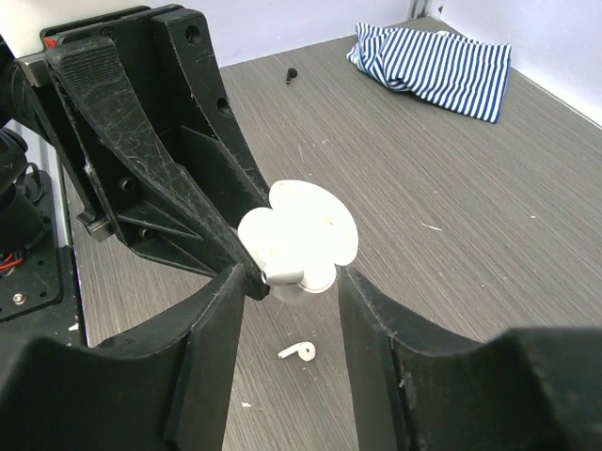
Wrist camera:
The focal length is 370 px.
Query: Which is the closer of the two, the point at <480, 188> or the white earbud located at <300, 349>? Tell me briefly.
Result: The white earbud located at <300, 349>, it seems.
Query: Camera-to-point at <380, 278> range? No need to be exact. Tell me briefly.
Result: About 38 cm from the camera.
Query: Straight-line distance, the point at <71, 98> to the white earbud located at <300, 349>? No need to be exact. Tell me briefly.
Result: Somewhere around 27 cm.
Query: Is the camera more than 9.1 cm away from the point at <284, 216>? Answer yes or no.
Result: Yes.
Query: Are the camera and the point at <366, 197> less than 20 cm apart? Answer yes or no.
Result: No.
